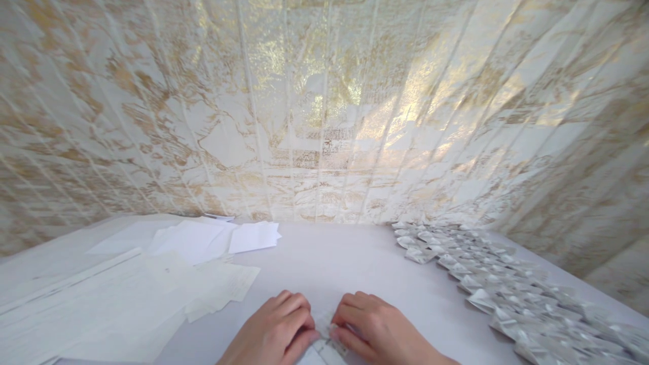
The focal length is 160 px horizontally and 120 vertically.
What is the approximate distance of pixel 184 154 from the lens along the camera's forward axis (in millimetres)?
354

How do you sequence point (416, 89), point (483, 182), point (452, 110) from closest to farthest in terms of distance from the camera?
1. point (416, 89)
2. point (452, 110)
3. point (483, 182)

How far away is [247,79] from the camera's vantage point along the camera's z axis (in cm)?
27.1

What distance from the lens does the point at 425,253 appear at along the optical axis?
1.315ft

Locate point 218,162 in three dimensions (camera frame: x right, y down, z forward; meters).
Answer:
(-0.242, -0.069, 0.364)

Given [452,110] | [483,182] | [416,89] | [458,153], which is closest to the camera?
[416,89]

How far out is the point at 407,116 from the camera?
1.014 feet

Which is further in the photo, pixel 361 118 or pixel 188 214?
pixel 188 214

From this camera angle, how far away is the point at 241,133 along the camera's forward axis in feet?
1.06

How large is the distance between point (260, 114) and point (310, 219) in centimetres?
38.3

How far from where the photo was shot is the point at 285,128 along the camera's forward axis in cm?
31.6

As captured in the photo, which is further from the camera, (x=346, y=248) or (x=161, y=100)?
(x=346, y=248)

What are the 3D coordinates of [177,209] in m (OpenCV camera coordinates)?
(-0.437, 0.096, 0.475)

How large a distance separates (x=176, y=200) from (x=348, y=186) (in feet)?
1.56

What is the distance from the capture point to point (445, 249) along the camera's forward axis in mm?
419

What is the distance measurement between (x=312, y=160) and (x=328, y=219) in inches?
10.53

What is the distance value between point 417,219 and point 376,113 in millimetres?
453

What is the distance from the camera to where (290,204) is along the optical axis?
1.483ft

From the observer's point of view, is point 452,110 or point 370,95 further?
point 452,110

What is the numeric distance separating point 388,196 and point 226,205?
46.0 cm

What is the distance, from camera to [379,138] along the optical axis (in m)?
0.33

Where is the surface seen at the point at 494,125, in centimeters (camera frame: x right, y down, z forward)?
(37.1, -17.1, 34.7)

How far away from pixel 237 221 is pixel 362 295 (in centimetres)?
41.3
